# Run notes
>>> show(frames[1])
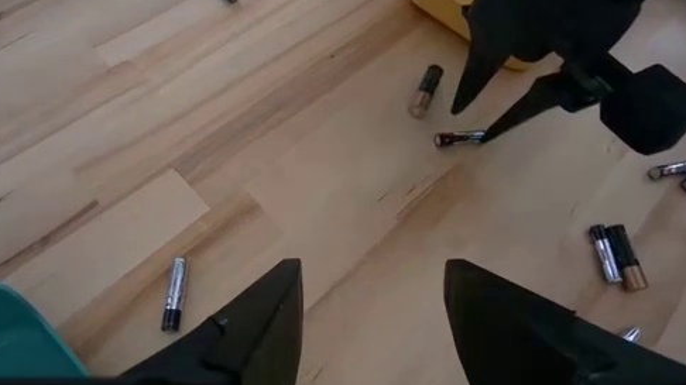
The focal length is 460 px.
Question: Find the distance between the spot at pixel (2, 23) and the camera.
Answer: Approx. 33.6 cm.

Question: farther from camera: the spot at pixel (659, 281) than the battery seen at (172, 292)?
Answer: Yes.

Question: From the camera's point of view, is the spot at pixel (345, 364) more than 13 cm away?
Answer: Yes.

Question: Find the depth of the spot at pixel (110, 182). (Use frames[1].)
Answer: Approx. 29.8 cm.

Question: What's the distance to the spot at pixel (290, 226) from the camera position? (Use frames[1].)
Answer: Approx. 30.7 cm.

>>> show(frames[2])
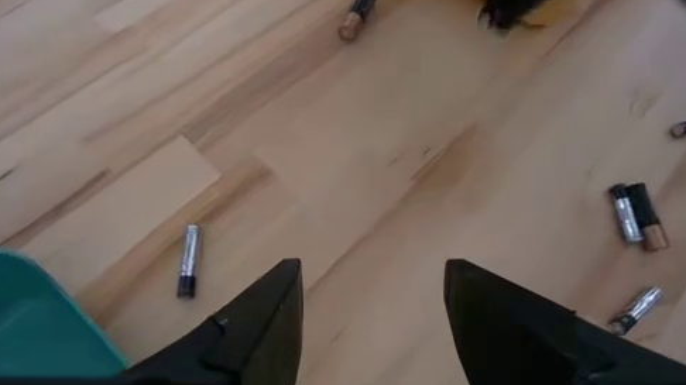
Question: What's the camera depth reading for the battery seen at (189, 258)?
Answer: Approx. 26.7 cm.

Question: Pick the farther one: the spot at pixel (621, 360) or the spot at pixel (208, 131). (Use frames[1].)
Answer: The spot at pixel (208, 131).

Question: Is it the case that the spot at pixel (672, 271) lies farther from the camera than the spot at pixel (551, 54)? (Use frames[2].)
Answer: No.

